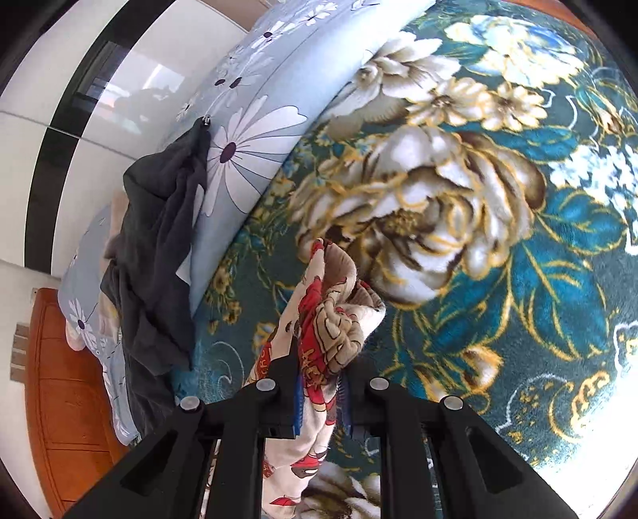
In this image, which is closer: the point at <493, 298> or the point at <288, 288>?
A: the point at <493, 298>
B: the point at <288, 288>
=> A
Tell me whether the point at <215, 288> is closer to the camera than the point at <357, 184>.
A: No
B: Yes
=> A
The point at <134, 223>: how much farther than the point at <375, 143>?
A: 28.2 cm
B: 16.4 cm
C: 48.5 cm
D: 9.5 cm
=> D
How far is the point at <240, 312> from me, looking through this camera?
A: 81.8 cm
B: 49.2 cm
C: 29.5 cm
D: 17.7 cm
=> C
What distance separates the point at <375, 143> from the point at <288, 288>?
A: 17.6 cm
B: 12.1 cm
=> A
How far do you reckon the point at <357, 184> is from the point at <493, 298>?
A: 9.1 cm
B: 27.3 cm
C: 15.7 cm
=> C
